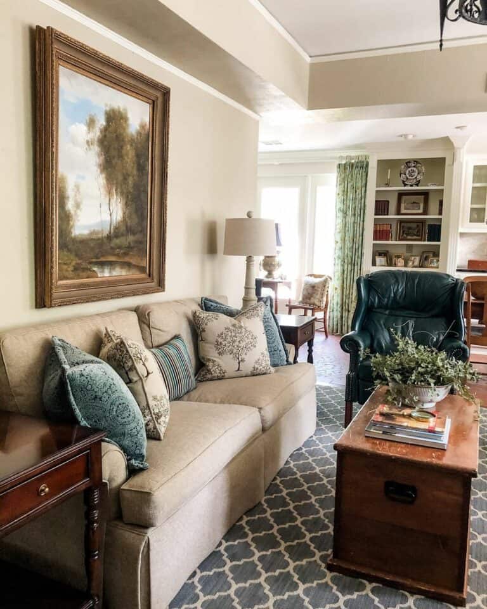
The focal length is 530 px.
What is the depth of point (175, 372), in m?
2.736
